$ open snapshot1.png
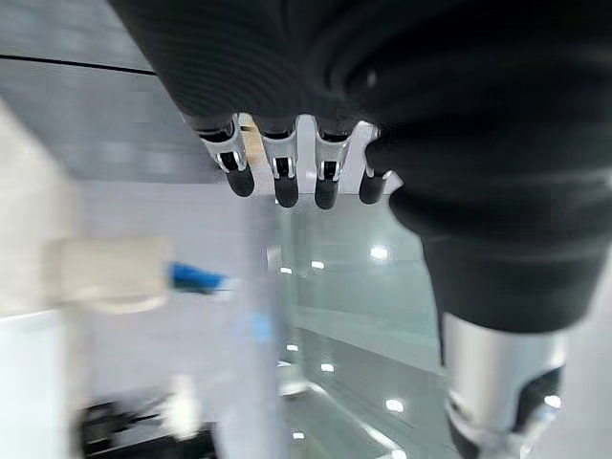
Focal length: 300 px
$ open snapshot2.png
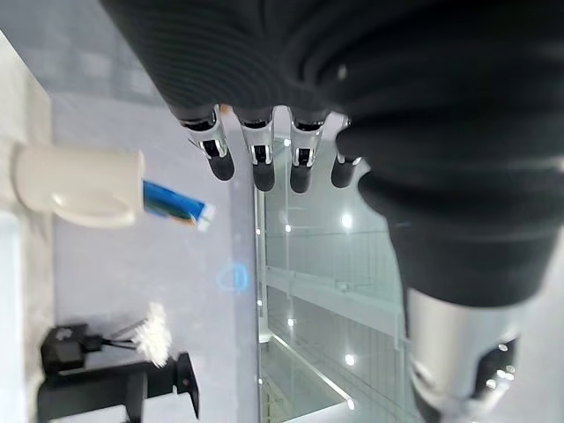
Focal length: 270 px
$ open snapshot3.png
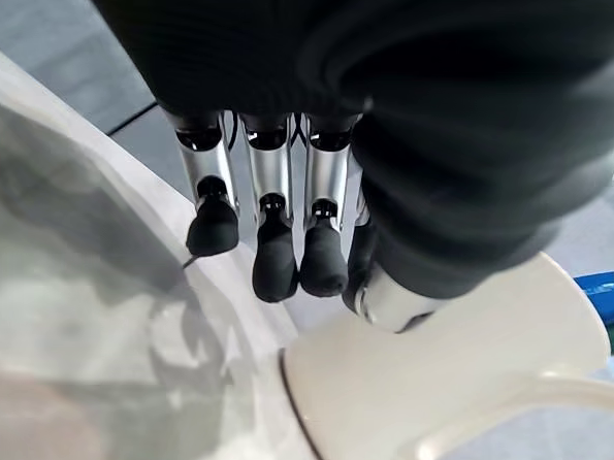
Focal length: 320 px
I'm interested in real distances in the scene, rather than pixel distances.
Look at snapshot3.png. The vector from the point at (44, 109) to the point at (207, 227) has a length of 75 millimetres.
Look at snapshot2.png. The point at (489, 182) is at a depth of 48 millimetres.
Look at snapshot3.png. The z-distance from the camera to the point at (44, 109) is 124 millimetres.
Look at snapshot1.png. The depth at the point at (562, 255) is 63 millimetres.
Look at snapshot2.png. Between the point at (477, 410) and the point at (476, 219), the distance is 70 millimetres.
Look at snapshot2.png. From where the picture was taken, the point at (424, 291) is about 75 millimetres away.
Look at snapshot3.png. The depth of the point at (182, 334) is 114 millimetres.
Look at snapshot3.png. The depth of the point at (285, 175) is 143 millimetres.
